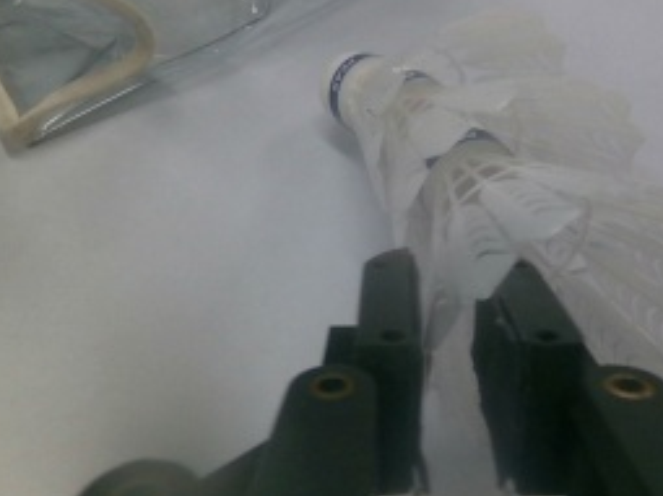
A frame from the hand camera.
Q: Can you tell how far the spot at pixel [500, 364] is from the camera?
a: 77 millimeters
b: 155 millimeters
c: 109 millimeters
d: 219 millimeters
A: a
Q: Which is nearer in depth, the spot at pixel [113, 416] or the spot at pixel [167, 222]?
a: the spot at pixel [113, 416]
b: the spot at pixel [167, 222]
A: a
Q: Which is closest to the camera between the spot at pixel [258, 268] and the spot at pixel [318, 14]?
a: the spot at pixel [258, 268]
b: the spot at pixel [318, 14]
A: a
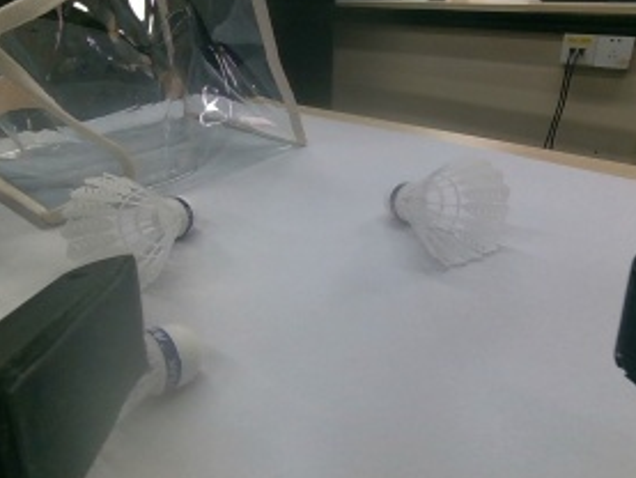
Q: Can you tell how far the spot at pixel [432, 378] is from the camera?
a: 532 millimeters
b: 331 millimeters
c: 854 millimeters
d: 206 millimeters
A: d
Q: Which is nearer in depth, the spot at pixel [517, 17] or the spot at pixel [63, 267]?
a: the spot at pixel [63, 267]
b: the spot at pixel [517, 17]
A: a
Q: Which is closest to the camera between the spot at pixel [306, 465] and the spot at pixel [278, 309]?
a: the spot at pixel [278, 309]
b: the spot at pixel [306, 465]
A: b
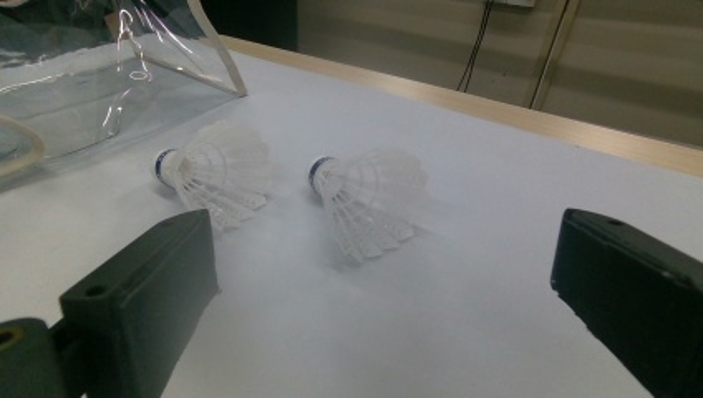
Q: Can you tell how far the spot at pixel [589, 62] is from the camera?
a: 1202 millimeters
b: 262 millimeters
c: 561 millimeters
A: a
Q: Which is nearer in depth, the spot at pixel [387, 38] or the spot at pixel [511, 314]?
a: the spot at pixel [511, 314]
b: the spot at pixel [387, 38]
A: a
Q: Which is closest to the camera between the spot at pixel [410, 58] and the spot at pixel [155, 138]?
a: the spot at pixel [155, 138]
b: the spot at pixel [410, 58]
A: a
